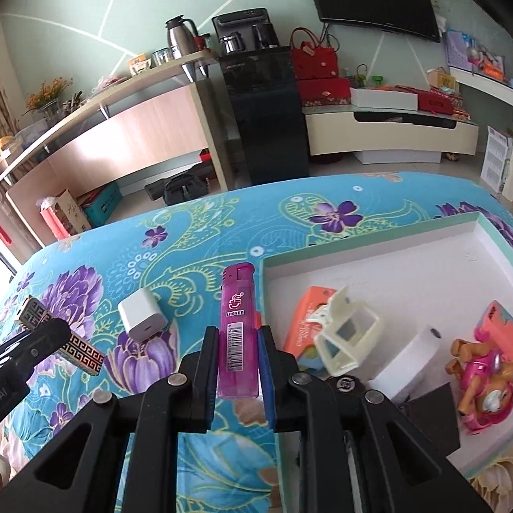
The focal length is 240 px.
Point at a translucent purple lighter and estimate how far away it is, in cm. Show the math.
Pixel: (236, 339)
Endpoints: (219, 330), (255, 330)
Span in the image = 255 − 219 = 36 px
Actual span ≈ 1.8 cm
Depth = focal length × actual span ÷ span in the image = 240 × 1.8 ÷ 36 = 12.0 cm
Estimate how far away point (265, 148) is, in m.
1.080
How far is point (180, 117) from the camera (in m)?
1.100
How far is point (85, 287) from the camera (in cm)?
31.1
